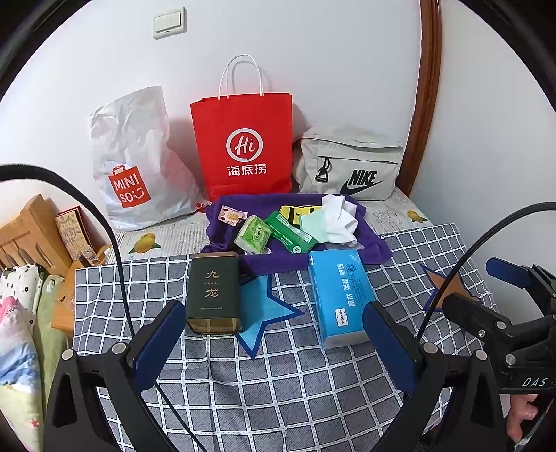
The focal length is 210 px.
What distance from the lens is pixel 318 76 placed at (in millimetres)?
456

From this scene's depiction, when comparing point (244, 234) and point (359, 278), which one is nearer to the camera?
point (359, 278)

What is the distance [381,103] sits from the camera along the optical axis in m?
0.526

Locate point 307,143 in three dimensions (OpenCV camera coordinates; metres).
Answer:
(0.087, -0.253, 0.498)

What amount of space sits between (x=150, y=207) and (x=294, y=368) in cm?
44.1

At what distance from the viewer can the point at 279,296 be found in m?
0.361

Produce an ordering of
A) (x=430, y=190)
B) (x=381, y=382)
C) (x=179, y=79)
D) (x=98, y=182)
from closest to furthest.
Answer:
(x=381, y=382) → (x=98, y=182) → (x=179, y=79) → (x=430, y=190)

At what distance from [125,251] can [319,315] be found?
1.491 feet

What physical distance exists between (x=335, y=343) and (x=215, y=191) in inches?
18.19

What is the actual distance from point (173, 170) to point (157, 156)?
0.061 metres

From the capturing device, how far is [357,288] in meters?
0.298

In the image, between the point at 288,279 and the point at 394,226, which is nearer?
the point at 288,279

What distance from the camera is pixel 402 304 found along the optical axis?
33.3cm

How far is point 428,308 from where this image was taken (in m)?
0.316

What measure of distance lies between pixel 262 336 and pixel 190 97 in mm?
587

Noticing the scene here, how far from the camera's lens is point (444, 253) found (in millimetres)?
416

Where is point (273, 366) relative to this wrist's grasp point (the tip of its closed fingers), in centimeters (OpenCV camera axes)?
(0.0, 14.4, 14.0)

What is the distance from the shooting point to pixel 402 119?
571mm

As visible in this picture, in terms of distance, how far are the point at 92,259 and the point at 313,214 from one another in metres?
0.769

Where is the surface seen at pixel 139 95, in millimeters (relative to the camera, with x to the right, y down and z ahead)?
(-259, -283, 276)

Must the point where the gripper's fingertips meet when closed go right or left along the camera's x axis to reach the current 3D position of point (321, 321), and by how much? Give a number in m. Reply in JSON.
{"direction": "right", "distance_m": 0.068}

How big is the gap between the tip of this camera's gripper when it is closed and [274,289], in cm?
24.5

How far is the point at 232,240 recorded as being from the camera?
1.444 feet

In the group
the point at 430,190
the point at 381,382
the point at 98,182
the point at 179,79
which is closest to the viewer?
the point at 381,382

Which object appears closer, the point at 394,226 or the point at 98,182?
the point at 98,182

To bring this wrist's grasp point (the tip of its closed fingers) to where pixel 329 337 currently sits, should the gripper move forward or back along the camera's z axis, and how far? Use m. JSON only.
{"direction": "forward", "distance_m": 0.126}

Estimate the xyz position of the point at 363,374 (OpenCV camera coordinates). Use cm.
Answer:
(13.4, 19.9, 25.4)
